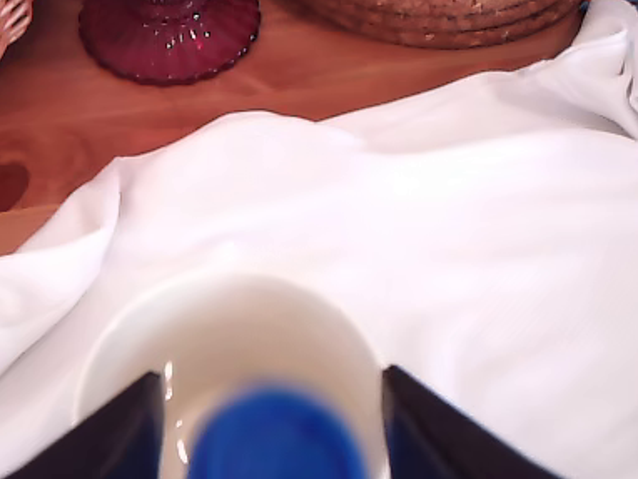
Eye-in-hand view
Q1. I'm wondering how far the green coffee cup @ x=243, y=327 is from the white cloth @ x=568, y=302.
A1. About 155 millimetres.

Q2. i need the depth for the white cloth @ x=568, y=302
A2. About 327 millimetres.

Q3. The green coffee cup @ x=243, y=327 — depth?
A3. Roughly 238 millimetres.

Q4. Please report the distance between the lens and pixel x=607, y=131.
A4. That's 375 millimetres.

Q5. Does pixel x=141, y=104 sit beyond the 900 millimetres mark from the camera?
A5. No.

